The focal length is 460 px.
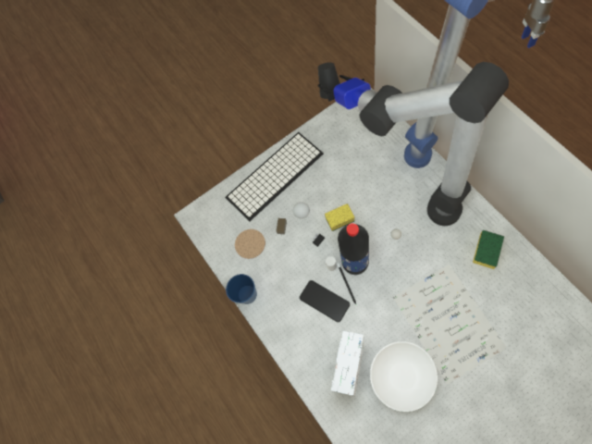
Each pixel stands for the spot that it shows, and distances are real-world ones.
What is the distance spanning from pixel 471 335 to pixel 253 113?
1.957 meters

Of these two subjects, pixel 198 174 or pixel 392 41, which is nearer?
pixel 392 41

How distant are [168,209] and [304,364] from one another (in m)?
1.571

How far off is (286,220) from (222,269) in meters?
0.266

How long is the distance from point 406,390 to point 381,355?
0.398 feet

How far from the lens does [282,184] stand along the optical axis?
63.29 inches

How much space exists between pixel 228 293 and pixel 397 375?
0.561 m

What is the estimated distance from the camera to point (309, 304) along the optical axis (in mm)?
1451

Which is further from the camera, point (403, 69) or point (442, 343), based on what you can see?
point (403, 69)

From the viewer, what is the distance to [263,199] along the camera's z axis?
159.8 centimetres

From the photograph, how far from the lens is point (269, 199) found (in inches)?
62.89

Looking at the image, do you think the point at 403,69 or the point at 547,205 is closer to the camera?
the point at 547,205

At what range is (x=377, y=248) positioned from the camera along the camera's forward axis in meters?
1.493

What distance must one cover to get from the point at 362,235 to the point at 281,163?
0.524 metres

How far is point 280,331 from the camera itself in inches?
56.78

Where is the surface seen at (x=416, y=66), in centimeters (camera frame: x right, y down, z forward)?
(39.0, -50.5, 147.0)

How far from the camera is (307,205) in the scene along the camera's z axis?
1538 millimetres

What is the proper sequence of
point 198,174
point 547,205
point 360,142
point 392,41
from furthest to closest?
point 198,174 → point 360,142 → point 392,41 → point 547,205

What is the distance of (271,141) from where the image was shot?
9.022ft

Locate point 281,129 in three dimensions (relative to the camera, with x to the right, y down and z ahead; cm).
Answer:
(-8.5, -55.7, 277.1)

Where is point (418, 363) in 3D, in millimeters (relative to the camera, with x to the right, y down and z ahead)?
(361, 416, 1339)

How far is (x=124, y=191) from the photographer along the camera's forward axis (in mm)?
2764

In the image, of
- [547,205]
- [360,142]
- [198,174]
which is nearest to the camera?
[547,205]
